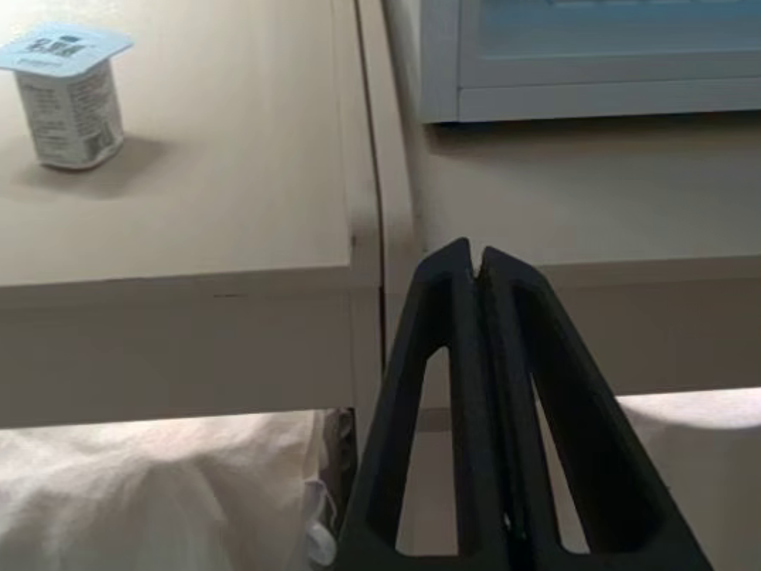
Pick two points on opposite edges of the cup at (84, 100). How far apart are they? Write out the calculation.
Physical size ~ 7.9 cm
Opposite edges: (41, 25), (114, 153)
Size in pixels = sqrt((114 - 41)**2 + (153 - 25)**2) = 147 px
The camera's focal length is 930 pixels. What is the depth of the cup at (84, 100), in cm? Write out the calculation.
Distance from the camera = focal length * physical size / size in pixels = 930 * 7.9 / 147 = 50.0 cm
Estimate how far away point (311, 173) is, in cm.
51.4
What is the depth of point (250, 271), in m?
0.445
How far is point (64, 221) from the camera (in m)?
0.479
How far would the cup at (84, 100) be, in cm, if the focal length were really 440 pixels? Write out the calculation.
Distance from the camera = focal length * physical size / size in pixels = 440 * 7.9 / 147 = 23.6 cm
